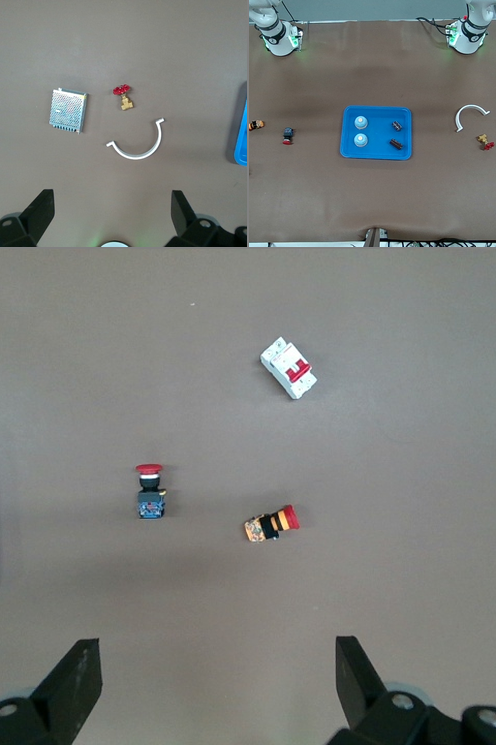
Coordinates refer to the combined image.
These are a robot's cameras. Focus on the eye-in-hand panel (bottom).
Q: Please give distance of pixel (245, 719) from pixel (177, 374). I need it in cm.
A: About 56.5 centimeters apart.
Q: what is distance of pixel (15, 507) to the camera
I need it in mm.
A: 611 millimeters.
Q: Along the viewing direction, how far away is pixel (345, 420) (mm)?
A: Pixel (345, 420) sits about 595 millimeters away.
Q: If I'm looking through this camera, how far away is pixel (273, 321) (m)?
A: 0.575 meters from the camera.
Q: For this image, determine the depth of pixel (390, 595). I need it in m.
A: 0.631 meters, roughly.
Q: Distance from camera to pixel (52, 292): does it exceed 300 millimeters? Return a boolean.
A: True
